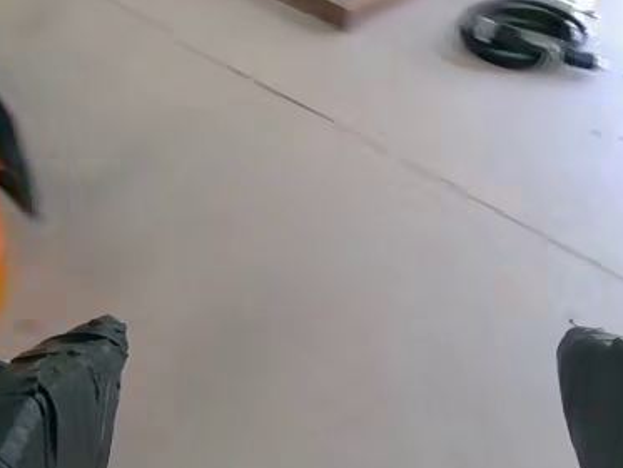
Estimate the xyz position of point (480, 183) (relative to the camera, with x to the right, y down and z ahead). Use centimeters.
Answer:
(8.9, -2.6, 35.9)

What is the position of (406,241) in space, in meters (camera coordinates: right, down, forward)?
(0.045, 0.004, 0.318)

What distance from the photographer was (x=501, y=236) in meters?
0.33

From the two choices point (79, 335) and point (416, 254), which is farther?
point (416, 254)

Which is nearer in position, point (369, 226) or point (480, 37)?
point (369, 226)

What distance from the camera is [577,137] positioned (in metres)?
0.41

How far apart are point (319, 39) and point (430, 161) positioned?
0.13 meters

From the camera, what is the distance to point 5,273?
0.26m

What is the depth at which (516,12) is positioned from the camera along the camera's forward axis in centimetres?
47.2

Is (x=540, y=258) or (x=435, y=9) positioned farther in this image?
(x=435, y=9)

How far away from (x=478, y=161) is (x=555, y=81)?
0.12 meters

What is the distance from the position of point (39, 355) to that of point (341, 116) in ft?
1.04

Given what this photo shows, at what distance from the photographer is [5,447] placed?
0.06 meters

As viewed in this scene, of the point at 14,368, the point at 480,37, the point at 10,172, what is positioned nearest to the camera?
the point at 14,368

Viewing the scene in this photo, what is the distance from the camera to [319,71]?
410 millimetres

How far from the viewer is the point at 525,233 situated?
336 mm

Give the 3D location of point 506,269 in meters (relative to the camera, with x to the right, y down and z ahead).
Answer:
(0.092, 0.018, 0.315)

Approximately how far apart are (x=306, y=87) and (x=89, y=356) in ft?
1.08

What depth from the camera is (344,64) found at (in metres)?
0.42

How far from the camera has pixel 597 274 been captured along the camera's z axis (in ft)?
1.05

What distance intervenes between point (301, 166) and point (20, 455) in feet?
0.95

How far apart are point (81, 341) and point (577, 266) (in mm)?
284

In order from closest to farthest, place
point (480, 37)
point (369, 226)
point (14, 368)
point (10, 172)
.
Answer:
point (14, 368) < point (10, 172) < point (369, 226) < point (480, 37)
